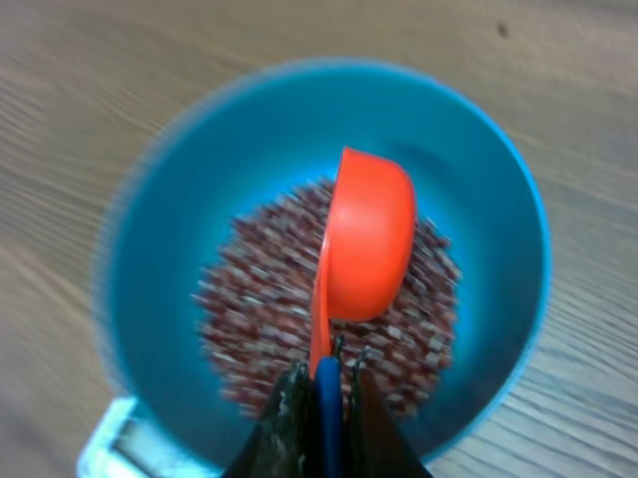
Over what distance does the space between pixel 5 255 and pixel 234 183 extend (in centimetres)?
21.1

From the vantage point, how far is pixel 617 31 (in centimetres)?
30.0

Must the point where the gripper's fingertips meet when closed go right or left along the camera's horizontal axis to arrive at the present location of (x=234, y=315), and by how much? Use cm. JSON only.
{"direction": "left", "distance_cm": 4.5}

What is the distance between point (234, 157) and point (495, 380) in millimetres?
156

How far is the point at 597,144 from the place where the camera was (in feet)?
0.878

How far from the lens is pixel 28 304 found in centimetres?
30.3

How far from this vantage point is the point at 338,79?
197mm

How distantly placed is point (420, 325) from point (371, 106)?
10.5cm

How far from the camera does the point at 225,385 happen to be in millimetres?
186

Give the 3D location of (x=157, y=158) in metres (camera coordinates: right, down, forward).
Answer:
(-0.072, -0.036, 0.195)

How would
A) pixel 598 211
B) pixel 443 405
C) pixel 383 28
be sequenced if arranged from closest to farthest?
1. pixel 443 405
2. pixel 598 211
3. pixel 383 28

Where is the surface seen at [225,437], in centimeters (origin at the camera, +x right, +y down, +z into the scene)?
(-3.4, 7.2, 15.7)

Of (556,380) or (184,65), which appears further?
(184,65)

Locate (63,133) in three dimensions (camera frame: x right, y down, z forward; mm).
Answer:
(-212, -88, 367)

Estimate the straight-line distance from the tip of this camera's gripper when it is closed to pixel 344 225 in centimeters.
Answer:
5.2

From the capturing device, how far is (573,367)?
0.219m

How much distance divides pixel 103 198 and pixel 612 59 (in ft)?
1.257

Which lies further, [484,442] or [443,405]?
[484,442]

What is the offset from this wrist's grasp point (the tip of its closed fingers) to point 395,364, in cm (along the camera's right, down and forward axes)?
(2.8, 1.9, 8.8)

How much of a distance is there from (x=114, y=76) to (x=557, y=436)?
0.422 meters

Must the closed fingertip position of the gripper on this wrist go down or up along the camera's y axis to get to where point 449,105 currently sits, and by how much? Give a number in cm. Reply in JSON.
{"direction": "up", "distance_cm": 9.0}

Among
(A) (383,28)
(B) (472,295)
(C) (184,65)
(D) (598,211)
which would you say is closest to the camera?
(B) (472,295)

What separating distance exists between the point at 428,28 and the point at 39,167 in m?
0.332

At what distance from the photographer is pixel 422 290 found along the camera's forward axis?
0.199 meters

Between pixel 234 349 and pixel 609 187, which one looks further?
pixel 609 187

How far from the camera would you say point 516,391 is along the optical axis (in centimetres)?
22.0

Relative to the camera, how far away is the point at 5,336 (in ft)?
0.972
